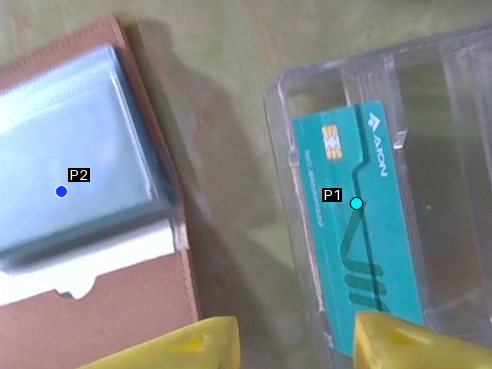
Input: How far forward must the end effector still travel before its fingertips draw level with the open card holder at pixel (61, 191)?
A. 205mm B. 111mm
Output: B
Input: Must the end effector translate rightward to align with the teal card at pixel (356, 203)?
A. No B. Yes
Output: B
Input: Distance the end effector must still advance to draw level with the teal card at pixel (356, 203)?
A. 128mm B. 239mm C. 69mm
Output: C
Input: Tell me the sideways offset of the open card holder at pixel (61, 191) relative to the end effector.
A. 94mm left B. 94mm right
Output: A
